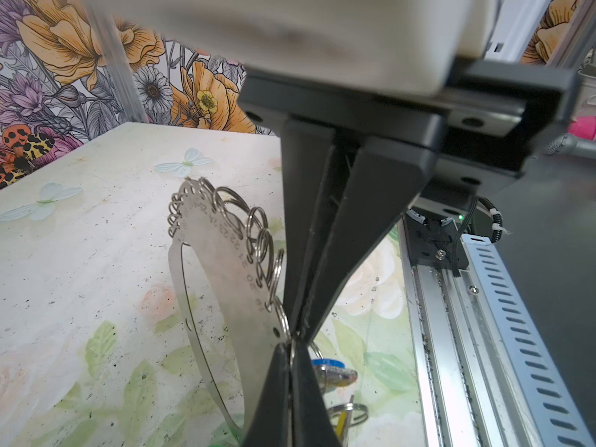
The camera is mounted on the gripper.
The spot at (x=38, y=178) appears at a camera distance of 475 millimetres.
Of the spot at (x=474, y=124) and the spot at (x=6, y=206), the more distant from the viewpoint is the spot at (x=6, y=206).
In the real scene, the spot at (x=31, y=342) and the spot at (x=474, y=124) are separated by 403 millimetres, point to point.
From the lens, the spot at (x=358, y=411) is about 222 millimetres away.
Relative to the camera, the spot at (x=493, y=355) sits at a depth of 257 millimetres.
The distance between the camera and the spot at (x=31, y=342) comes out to 257 millimetres.
